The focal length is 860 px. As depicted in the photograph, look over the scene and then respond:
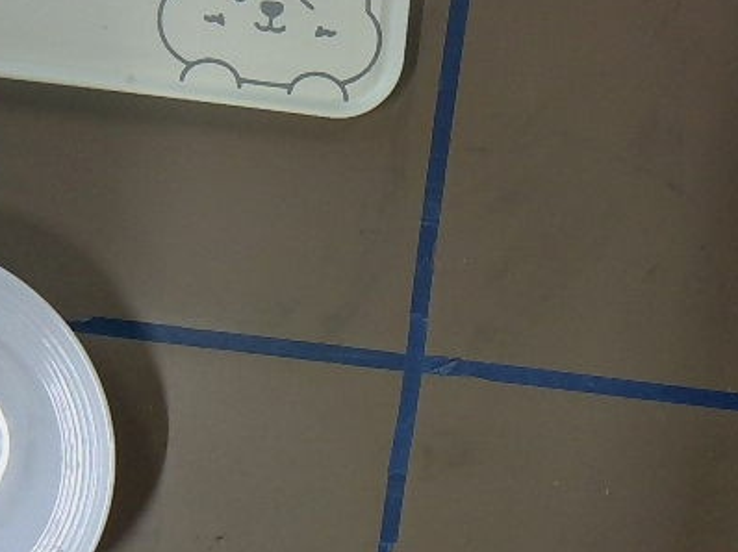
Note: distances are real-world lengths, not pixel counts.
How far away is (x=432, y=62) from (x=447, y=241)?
0.319 ft

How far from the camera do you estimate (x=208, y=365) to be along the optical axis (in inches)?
18.76

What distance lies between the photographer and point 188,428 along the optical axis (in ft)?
1.572

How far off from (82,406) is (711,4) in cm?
39.7

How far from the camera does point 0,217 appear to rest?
47.3cm

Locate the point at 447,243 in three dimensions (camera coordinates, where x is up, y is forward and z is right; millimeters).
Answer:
(18, 470, 43)

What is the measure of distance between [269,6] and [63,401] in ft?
0.760

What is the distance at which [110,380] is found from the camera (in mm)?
478

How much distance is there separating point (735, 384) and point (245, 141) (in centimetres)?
30.5

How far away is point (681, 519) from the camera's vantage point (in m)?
0.478

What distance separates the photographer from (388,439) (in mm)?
478

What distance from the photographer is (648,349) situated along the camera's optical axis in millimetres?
472

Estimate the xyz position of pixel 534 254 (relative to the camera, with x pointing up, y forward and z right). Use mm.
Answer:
(12, 470, 92)

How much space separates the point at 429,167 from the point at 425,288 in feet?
0.216

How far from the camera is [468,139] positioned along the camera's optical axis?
0.466 meters

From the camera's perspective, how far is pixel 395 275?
47.2 cm

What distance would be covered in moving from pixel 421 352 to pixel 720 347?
0.169m

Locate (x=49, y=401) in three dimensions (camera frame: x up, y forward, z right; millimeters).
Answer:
(-65, 453, -164)
